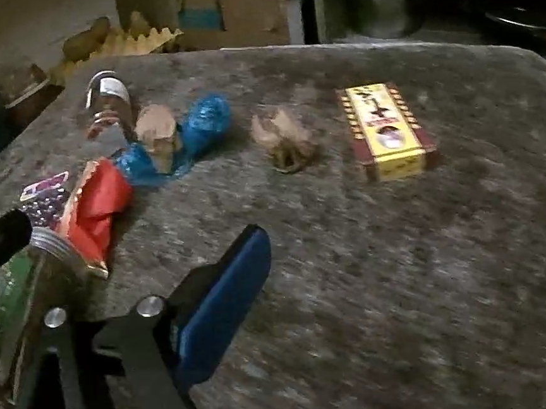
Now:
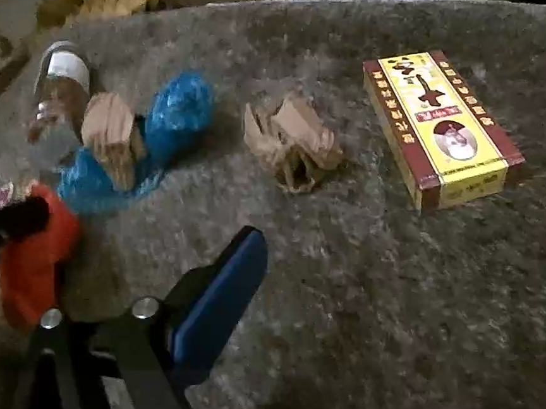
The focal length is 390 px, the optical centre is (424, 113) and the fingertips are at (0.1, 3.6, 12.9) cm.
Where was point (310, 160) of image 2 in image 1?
[295, 150]
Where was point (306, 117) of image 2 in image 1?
[294, 122]
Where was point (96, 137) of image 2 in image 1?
[147, 133]
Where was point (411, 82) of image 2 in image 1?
[367, 103]
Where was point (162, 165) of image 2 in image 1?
[192, 157]
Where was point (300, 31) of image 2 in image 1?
[293, 70]
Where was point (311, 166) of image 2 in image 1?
[296, 154]
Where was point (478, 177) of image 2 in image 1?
[402, 159]
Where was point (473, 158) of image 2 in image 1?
[400, 147]
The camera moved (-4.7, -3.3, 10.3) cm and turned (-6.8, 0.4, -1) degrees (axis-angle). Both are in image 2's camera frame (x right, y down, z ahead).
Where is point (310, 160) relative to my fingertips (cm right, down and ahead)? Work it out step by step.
In image 1: (295, 150)
Lens distortion: small
Without the rotation = (295, 150) rotated by (6.8, -0.4, 1) degrees = (292, 101)
Disparity in y = 101 − 160 = -59 px
Pixels from centre = 101 − 113 = -12 px
Depth = (focal length × move down − pixels from centre × move ahead) ÷ disparity = (390 × (-3.3) − (-12) × 10.3) ÷ (-59) = (-1287 − (-123.6)) ÷ (-59) = -1163.4 ÷ (-59) = 19.7 cm
Right of the camera ≈ -6.0 cm
Down from the camera ≈ 2.5 cm
Offset = (right, down, depth) − fingertips = (-6.0, 2.5, 19.7) − (0.1, 3.6, 12.9) = (-6.1, -1.1, 6.8) cm
If I closed now, would that point be between the fingertips? no
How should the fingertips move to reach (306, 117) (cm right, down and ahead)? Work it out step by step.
In image 1: (294, 122)
Lens distortion: small
Without the rotation = (294, 122) rotated by (6.8, -0.4, 1) degrees = (291, 73)
Disparity in y = 73 − 117 = -44 px
Pixels from centre = 73 − 113 = -40 px
Depth = (focal length × move down − pixels from centre × move ahead) ÷ disparity = (390 × (-3.3) − (-40) × 10.3) ÷ (-44) = (-1287 − (-412)) ÷ (-44) = -875 ÷ (-44) = 19.9 cm
Right of the camera = (x − centre x) × depth ÷ focal length = (306 − 424) × 19.9 ÷ 390 = -6.0 cm
Down from the camera = (y − centre y) × depth ÷ focal length = (117 − 113) × 19.9 ÷ 390 = 0.2 cm
Offset = (right, down, depth) − fingertips = (-6.0, 0.2, 19.9) − (0.1, 3.6, 12.9) = (-6.1, -3.4, 7.0) cm
If I closed now, would that point be between the fingertips? no
